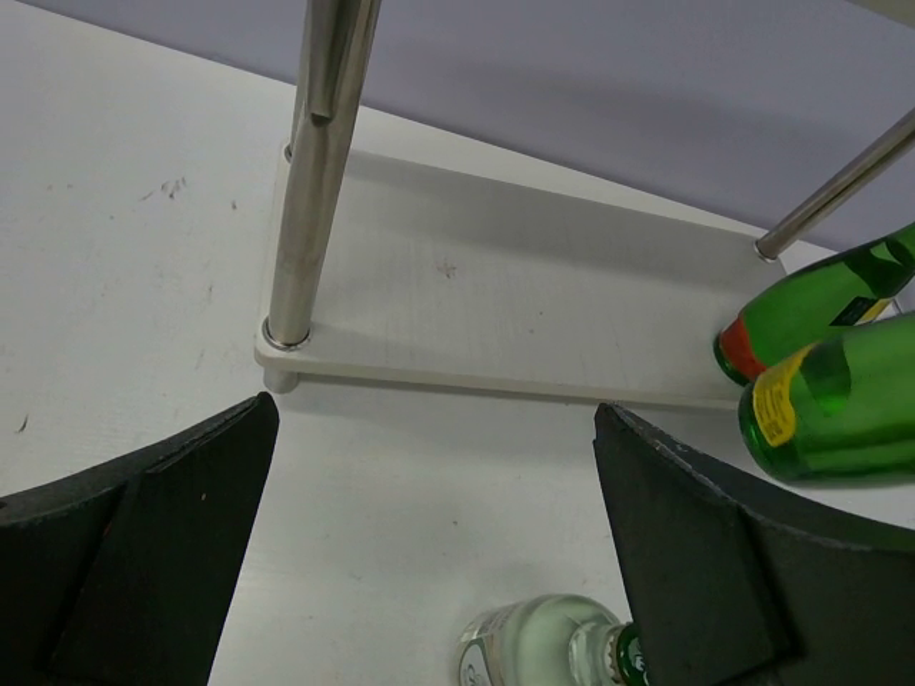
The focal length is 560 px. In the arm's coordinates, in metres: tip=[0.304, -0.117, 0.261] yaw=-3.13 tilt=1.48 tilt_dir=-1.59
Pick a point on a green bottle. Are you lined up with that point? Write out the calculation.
Green bottle: at (837, 293)
Spot straight below the gripper: (306, 583)
Error right in the picture ≈ 0.306 m
Error up in the picture ≈ 0.178 m
Picture right, in the arm's axes = (cos(yaw), sin(yaw)) = (cos(-3.13), sin(-3.13)) = (-1.000, -0.012)
Picture up, in the arm's axes = (-sin(yaw), cos(yaw)) = (0.012, -1.000)
Move = error right × picture right + error up × picture up = 0.306 × (-1.000, -0.012) + 0.178 × (0.012, -1.000) = (-0.304, -0.182) m
Goal = tip + move = (0.304, -0.117) + (-0.304, -0.182) = (0.000, -0.299) m
Length of the move = √((-0.304)² + (-0.182)²) = 0.354 m
Lined up (within 0.02 m)? 0.354 ≥ 0.02, so no
